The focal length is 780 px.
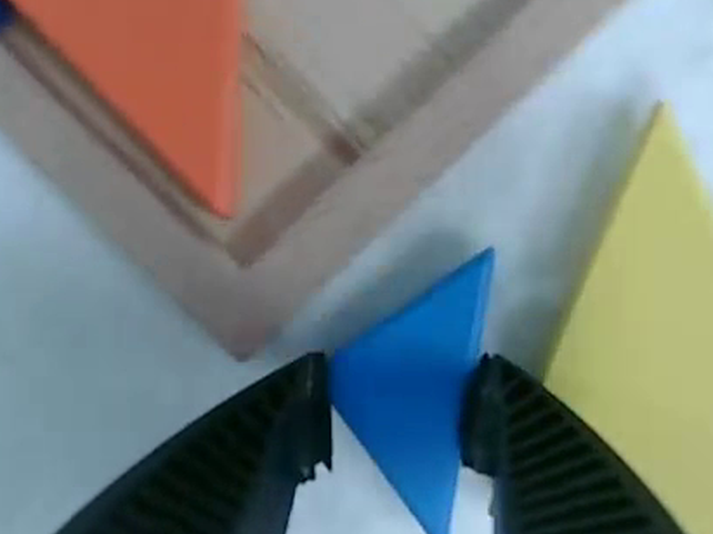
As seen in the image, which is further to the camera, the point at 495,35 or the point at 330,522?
the point at 330,522

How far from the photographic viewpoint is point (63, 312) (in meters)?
0.137

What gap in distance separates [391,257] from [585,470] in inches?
1.94

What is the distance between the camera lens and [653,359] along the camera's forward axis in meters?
0.135

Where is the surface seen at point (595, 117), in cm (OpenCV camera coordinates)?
(4.0, -2.5, 13.0)

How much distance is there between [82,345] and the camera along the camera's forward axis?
138 millimetres

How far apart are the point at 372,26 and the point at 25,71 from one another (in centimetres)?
5.6

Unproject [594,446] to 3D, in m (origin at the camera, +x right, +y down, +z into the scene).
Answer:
(0.032, 0.024, 0.106)

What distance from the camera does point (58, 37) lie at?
12.3 cm

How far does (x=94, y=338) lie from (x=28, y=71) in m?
0.046

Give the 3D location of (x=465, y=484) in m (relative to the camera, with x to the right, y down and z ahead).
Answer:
(0.020, 0.040, 0.142)

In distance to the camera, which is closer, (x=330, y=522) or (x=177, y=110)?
(x=177, y=110)

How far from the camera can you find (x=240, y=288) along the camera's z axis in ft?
0.430

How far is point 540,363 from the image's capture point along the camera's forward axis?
139mm

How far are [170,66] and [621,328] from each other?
0.086 metres

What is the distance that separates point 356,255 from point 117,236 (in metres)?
0.040

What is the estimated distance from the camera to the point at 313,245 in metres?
0.129

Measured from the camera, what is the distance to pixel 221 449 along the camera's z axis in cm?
10.5

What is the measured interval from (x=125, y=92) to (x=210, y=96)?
0.045ft

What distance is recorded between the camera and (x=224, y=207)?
12.5 centimetres
